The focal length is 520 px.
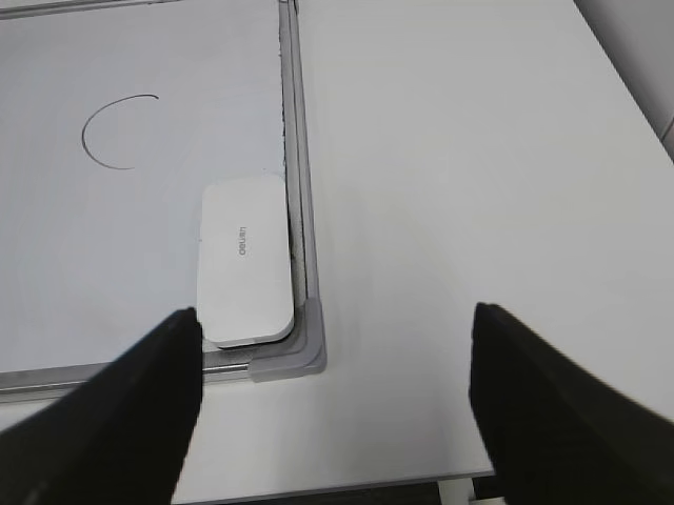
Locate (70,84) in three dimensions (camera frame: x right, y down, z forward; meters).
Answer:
(-0.258, -0.142, 0.499)

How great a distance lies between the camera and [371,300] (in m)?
0.357

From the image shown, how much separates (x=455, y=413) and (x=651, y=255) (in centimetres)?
18.4

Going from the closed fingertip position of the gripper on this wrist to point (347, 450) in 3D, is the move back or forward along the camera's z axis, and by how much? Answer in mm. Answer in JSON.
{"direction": "forward", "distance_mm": 180}

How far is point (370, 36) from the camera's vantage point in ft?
1.740

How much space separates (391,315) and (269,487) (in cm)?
12.9

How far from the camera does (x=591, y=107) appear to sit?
1.490 feet

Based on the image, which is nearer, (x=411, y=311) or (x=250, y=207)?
(x=411, y=311)

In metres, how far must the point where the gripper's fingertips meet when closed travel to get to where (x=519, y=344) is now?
0.042

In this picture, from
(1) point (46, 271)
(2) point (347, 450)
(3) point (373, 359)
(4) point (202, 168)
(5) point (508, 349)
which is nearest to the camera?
(5) point (508, 349)

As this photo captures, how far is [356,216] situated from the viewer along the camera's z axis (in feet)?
1.313

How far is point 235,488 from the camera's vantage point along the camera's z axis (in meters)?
0.293

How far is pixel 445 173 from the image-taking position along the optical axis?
421mm

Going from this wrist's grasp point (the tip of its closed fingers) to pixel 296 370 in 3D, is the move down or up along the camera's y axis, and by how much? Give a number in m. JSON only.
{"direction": "down", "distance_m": 0.060}

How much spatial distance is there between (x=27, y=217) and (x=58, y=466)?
1.322 ft

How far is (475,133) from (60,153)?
35.6 centimetres

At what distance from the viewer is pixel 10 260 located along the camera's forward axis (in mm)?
383

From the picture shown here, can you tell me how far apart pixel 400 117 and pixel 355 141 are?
0.162 ft

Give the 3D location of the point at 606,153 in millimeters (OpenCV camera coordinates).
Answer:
(217, -65, 423)

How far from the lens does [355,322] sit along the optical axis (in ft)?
1.143

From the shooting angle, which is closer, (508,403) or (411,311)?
(508,403)

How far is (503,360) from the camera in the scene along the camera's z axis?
0.100 meters

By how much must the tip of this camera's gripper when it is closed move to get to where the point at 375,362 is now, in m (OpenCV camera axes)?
(0.024, 0.058, 0.210)

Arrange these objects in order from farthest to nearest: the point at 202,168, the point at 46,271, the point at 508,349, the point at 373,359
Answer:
1. the point at 202,168
2. the point at 46,271
3. the point at 373,359
4. the point at 508,349

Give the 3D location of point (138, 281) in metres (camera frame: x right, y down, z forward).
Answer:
(-0.142, 0.034, 0.366)

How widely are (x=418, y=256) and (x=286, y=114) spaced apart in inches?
7.12

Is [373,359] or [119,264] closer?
[373,359]
